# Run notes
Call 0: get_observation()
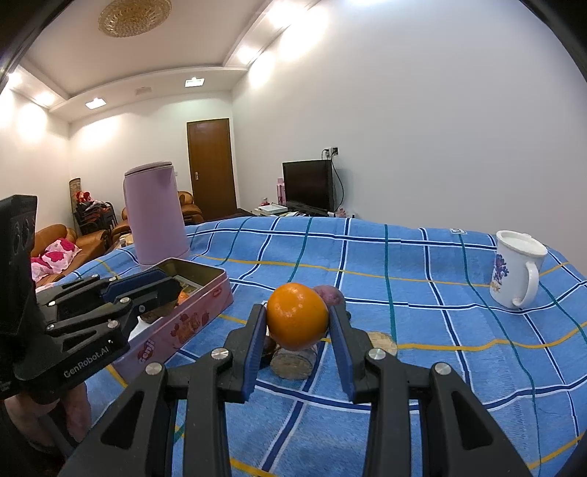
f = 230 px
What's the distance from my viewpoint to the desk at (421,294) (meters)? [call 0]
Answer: 0.29 m.
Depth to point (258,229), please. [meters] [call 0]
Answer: 0.48 m.
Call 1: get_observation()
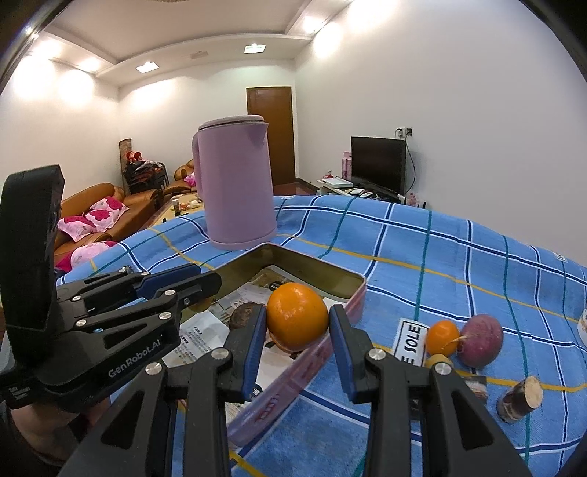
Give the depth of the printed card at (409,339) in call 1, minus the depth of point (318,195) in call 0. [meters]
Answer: -1.75 m.
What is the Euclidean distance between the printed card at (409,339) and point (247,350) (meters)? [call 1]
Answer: 0.19 m.
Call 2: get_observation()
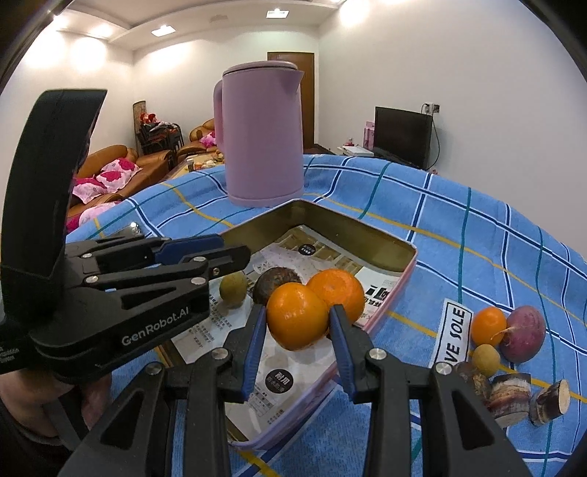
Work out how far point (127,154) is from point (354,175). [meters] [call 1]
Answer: 3.87 m.
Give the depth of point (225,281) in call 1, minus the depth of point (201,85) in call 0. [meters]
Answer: -2.85 m.
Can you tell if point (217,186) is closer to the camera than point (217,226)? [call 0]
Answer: No.
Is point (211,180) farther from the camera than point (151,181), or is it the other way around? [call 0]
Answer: Point (211,180).
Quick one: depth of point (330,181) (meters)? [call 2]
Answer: 0.39 m.
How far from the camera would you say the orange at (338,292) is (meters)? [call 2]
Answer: 0.15 m.
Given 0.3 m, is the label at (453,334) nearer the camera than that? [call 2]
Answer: Yes.
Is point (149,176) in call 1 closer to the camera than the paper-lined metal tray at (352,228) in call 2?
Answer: No.
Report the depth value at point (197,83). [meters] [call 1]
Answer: 3.02 m.
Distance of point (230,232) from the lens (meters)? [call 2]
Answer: 0.20 m.
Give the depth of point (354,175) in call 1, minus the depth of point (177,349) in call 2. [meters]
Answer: 2.03 m.
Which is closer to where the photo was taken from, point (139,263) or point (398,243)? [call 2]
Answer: Point (139,263).
